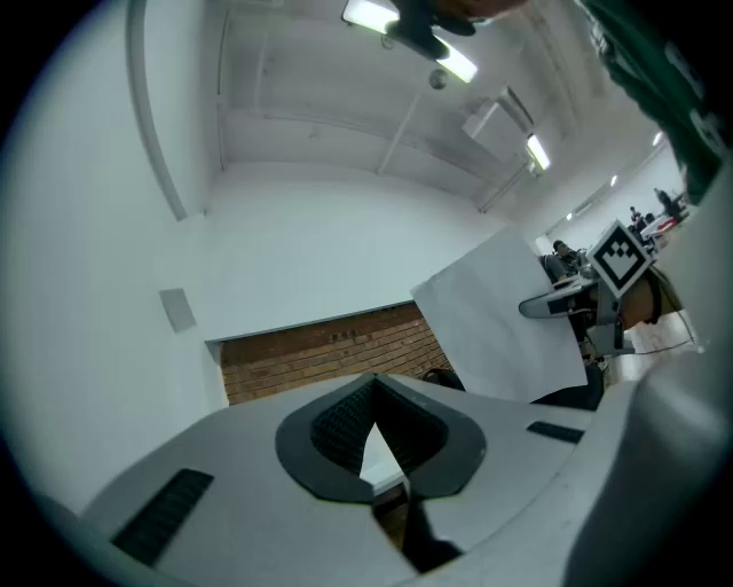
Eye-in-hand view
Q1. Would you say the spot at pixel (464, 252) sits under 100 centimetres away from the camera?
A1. No.

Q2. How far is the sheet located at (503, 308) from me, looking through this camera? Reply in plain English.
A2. I'd say 23.3 centimetres.

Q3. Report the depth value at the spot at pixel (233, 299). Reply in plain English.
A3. 83.4 centimetres.

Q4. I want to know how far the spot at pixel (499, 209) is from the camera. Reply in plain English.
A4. About 324.4 centimetres from the camera.

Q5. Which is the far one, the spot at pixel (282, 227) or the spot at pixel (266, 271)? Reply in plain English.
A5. The spot at pixel (282, 227), by depth.

